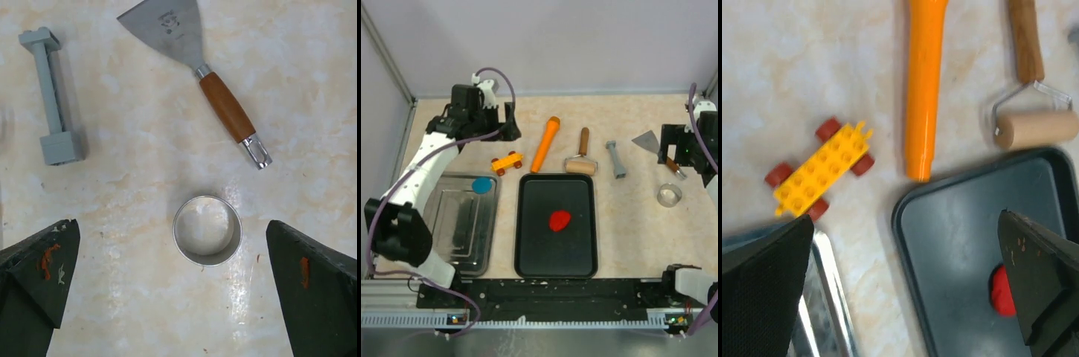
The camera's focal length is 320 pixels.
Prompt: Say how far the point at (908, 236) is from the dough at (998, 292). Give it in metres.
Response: 0.135m

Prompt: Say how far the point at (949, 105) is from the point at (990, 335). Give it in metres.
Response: 0.287m

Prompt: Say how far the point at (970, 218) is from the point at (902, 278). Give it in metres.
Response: 0.105m

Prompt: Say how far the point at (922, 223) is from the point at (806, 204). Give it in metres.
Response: 0.131m

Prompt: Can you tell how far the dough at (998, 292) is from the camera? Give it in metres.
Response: 0.387m

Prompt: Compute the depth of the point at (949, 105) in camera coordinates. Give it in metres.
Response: 0.366m

